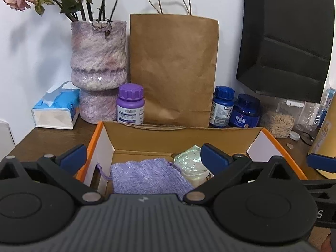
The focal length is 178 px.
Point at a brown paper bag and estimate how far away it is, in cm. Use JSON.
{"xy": [174, 70], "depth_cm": 38.4}
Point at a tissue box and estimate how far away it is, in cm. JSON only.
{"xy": [56, 109], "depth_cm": 36.4}
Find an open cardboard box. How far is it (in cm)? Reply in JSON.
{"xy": [181, 130], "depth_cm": 31.0}
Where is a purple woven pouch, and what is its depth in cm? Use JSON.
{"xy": [148, 175], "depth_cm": 22.2}
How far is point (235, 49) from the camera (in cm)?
41.9
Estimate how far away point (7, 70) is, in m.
0.517
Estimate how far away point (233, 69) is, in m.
0.441
